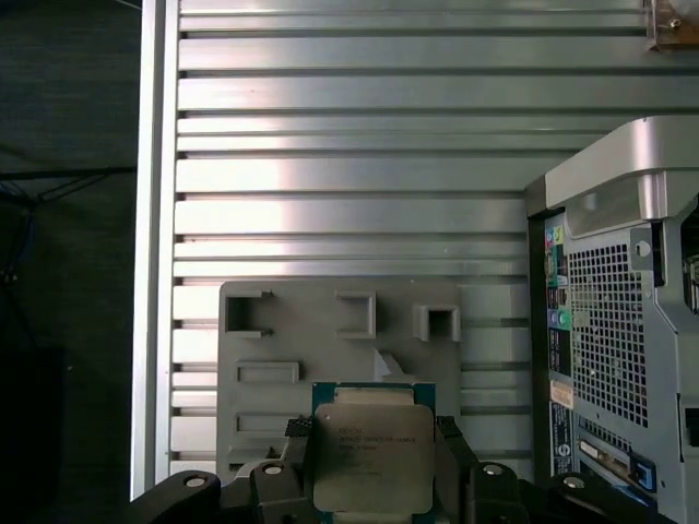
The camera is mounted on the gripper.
the spot at pixel [531, 468] distance to camera	38.8 centimetres
farther from viewpoint the spot at pixel [30, 353] vs the spot at pixel [542, 413]	the spot at pixel [30, 353]
direct distance the spot at pixel [30, 353]–the spot at pixel [153, 498]	131.0 centimetres
camera depth of the spot at pixel [356, 404]	15.4 centimetres
distance the spot at pixel [356, 404] to the spot at pixel [323, 336]	23.9 centimetres
